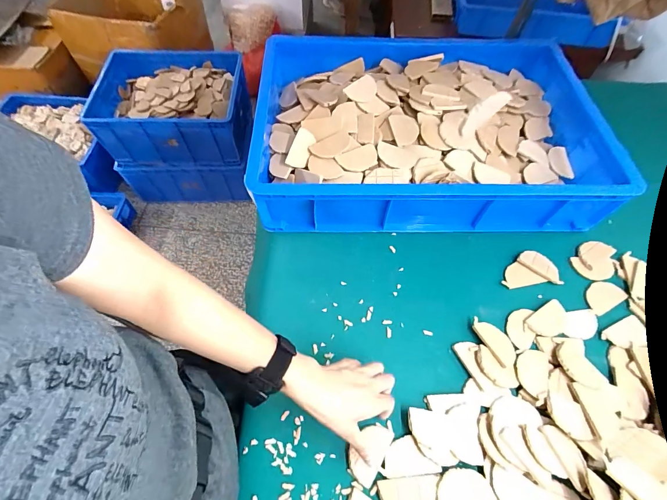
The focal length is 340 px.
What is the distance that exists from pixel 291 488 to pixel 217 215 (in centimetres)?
130.2

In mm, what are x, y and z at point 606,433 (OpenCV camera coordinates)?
(345, 231, 425)

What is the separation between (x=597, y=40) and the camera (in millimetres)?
922

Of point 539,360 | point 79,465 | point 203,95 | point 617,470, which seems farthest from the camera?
point 203,95

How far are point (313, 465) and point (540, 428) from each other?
294mm

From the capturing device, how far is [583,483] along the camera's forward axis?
15.47 inches

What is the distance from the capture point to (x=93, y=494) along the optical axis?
0.16 m

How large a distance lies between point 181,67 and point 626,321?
1.63 meters

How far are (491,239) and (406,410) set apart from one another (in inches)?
12.70

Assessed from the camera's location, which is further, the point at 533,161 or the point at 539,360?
the point at 533,161

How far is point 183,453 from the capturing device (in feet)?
0.86

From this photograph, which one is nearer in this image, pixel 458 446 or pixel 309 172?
pixel 458 446

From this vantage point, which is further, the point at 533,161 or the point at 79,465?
the point at 533,161

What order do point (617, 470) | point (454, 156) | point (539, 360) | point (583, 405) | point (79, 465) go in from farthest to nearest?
point (454, 156), point (539, 360), point (583, 405), point (617, 470), point (79, 465)

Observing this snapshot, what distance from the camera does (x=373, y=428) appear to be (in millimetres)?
441

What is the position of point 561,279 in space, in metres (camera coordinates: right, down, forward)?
(0.377, 0.049, 0.557)

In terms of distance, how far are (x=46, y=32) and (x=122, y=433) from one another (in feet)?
7.49

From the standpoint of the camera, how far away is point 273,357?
1.147 feet

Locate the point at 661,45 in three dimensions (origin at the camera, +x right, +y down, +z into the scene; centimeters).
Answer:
(90.7, -56.6, 93.2)

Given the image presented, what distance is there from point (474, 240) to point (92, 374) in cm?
56.5

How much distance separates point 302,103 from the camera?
636mm

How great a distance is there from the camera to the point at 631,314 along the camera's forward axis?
530mm

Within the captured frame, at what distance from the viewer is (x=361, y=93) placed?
0.61 meters
